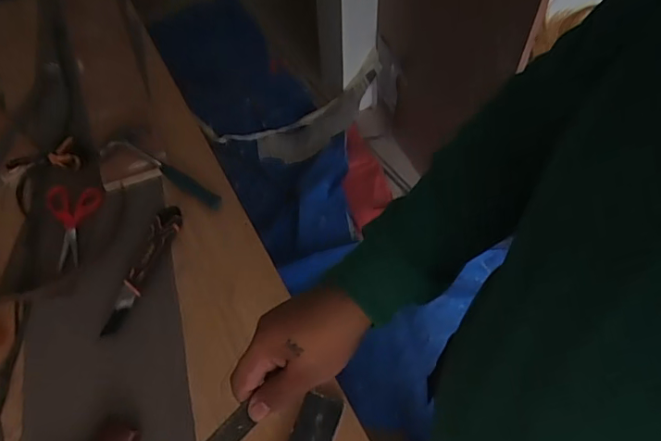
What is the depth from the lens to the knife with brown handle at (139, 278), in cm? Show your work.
Edge pixels: (174, 205), (109, 335)
Real size parallel to the image plane ≈ 24.3 cm
Size in pixels = √((174 − 109)² + (335 − 205)²) = 145 px
Focal length ≈ 520 px
Depth = focal length × real size ÷ size in pixels = 520 × 24.3 ÷ 145 = 87.1 cm
